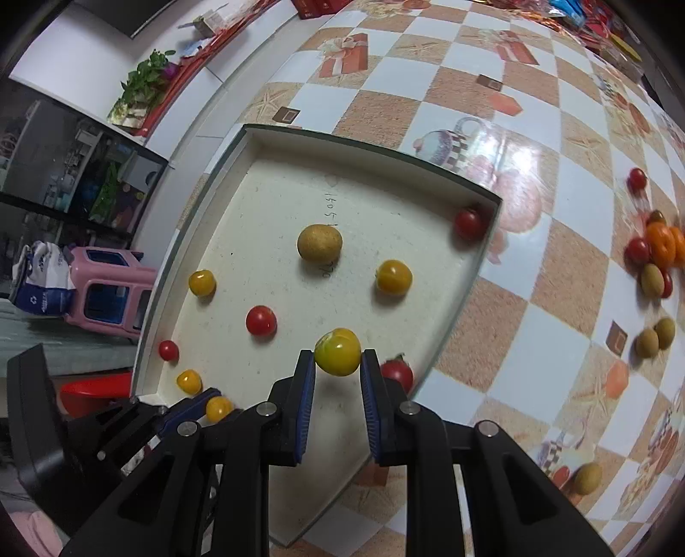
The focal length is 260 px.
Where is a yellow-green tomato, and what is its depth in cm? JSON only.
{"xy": [338, 348], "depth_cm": 11.1}
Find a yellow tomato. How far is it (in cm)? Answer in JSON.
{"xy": [393, 277], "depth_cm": 14.6}
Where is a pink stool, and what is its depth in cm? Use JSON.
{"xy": [112, 285], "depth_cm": 81.8}
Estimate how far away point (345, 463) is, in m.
0.158
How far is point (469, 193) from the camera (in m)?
0.132
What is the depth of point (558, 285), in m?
0.129
